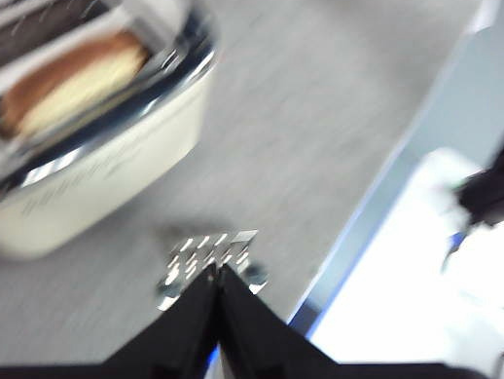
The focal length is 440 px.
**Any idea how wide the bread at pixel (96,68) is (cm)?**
about 4.2 cm

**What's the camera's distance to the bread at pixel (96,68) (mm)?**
about 320 mm

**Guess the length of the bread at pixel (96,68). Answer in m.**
about 0.118 m

